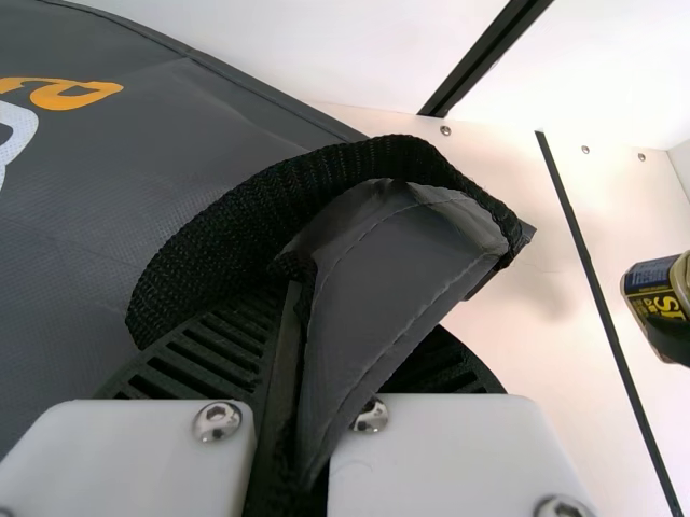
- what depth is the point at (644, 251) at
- 56 centimetres.
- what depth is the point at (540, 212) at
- 51 centimetres.
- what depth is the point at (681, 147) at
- 67 centimetres.
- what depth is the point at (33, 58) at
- 32 centimetres.
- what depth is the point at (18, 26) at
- 32 centimetres.
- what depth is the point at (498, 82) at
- 46 centimetres.
